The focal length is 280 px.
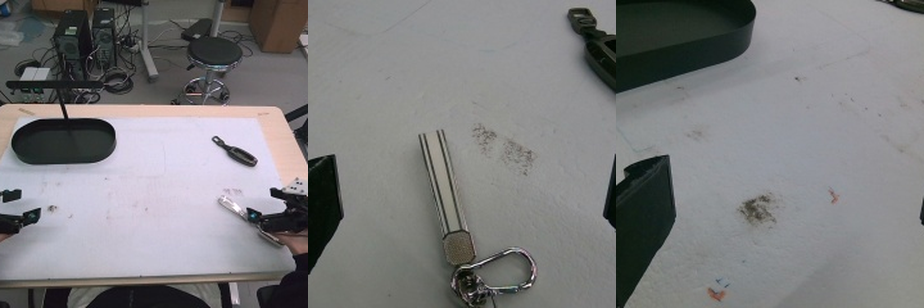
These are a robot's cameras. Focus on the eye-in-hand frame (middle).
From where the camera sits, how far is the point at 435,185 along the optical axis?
16.6 cm

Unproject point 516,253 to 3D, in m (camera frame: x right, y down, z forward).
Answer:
(0.029, 0.054, 0.153)

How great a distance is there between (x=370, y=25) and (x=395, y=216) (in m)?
0.232

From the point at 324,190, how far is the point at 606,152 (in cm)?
18.3

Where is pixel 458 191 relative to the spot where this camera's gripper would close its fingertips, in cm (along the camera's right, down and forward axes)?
(-0.3, 1.5, 6.4)

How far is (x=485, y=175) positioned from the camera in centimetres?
18.5

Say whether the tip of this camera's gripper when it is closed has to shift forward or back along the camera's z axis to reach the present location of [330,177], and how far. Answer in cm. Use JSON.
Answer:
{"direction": "back", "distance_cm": 2.8}

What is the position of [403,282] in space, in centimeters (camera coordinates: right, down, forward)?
(-3.0, 6.7, 14.2)

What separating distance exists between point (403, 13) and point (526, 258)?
291 mm

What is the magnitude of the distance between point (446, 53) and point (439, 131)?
0.114 meters

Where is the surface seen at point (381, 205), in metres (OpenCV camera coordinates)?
(-0.049, 0.032, 0.167)

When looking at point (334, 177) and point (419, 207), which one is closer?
point (334, 177)

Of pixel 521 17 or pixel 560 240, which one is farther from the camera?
pixel 521 17

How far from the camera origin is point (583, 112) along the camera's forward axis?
0.721 ft

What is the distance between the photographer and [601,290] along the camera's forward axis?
0.145 metres

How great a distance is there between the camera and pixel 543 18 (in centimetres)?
30.1

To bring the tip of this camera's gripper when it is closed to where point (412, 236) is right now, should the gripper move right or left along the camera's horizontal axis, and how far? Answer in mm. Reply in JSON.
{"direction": "left", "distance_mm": 29}

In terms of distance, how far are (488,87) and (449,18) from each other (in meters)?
0.123

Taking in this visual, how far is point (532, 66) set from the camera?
25.3cm

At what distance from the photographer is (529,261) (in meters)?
0.150

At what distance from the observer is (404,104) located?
22.5 cm

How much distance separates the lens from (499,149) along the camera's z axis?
0.651ft

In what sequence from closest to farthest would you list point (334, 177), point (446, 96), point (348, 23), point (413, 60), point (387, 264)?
point (334, 177) → point (387, 264) → point (446, 96) → point (413, 60) → point (348, 23)

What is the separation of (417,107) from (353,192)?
8.7 centimetres

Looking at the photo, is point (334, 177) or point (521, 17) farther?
point (521, 17)

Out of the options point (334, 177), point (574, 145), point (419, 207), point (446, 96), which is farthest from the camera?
point (446, 96)

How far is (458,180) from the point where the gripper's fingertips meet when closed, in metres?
0.070
